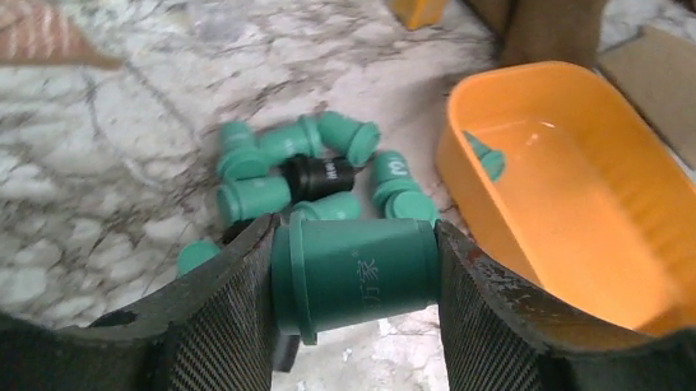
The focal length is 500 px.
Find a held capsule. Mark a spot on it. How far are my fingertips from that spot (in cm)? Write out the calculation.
Where the fingertips would meet: at (345, 228), depth ≈ 15.0 cm
Held capsule: at (355, 288), depth ≈ 12.7 cm
Forward = object depth - fingertip depth = 12.7 - 15.0 = -2.3 cm
Right of the fingertips ≈ 0.3 cm
Down from the fingertips ≈ 1.3 cm
Distance = √(forward² + right² + down²) = √((-2.3)² + 0.3² + 1.3²) = 2.7 cm
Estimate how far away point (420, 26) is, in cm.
49.4
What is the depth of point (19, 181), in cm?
32.8
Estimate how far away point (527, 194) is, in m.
0.41
